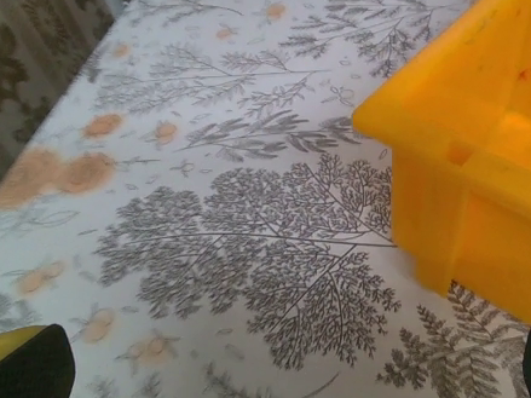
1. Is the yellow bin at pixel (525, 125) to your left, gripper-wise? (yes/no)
No
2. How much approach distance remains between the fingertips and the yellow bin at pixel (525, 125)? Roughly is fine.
15 cm
